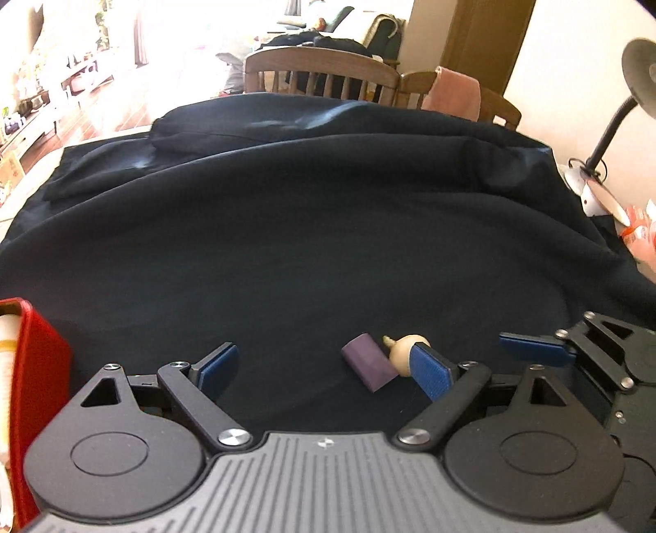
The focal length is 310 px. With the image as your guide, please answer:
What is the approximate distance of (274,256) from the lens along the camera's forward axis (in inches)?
9.98

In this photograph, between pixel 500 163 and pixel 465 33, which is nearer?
pixel 500 163

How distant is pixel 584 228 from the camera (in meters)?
0.282

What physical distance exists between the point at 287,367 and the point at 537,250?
29.3cm

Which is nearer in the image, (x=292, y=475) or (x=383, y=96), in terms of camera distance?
(x=292, y=475)

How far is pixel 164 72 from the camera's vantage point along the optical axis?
9.230 feet

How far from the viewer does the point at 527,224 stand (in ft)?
0.954

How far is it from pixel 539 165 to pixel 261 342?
0.375 m

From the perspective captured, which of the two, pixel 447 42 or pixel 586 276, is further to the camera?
pixel 447 42

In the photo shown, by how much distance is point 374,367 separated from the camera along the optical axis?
193 millimetres

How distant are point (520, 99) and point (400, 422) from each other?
1.145 metres

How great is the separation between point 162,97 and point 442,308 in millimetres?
3161

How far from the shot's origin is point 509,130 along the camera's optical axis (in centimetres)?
33.9

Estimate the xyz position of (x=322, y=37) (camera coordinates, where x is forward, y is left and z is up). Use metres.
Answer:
(1.339, 0.008, 1.307)

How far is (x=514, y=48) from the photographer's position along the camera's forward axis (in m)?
1.480

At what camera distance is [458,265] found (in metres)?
0.272

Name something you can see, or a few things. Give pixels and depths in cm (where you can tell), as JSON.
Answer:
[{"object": "dark cloth", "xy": [308, 245], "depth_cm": 26.5}, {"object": "small knob", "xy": [404, 352]}, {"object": "purple block", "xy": [369, 367], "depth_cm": 19.3}, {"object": "red box", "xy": [35, 389]}]

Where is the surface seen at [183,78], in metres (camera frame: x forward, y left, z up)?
(2.641, 1.560, 2.166)
